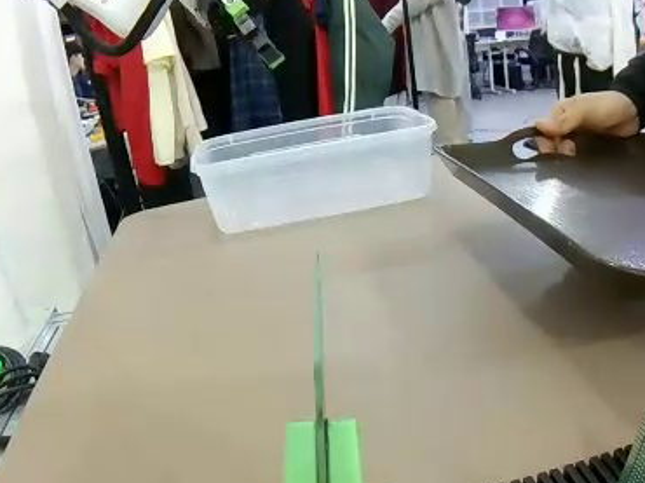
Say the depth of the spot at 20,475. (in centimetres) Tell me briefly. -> Approximately 38.8 cm.
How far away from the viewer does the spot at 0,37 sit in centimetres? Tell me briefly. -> Estimated at 168.7 cm.
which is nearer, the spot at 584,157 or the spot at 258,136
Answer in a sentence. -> It's the spot at 584,157.
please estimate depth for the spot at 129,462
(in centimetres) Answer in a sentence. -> I'd say 38.8 cm.
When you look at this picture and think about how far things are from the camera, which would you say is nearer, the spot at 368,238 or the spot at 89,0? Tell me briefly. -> Looks like the spot at 368,238.
